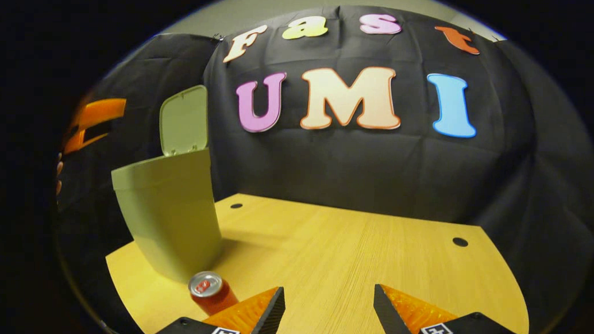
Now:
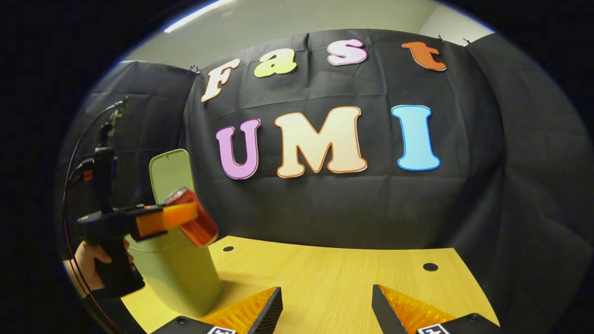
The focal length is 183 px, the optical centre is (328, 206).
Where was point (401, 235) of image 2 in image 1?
[430, 204]
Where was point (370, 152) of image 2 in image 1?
[404, 111]
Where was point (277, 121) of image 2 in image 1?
[305, 75]
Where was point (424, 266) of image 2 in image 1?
[454, 240]
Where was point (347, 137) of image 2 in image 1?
[380, 94]
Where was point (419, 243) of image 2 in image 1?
[448, 214]
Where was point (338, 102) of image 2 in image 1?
[371, 63]
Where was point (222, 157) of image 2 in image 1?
[241, 111]
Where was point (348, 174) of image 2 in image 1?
[379, 130]
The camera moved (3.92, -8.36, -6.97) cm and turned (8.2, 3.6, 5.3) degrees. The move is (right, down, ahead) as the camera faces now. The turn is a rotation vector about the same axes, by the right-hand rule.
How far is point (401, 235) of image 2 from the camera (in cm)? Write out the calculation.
Same point in image 1: (430, 204)
Lens distortion: too large to triangulate
Depth by eye ≈ 67.1 cm
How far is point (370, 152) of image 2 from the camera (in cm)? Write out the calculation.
Same point in image 1: (404, 111)
Lens distortion: too large to triangulate
Depth by eye ≈ 63.3 cm
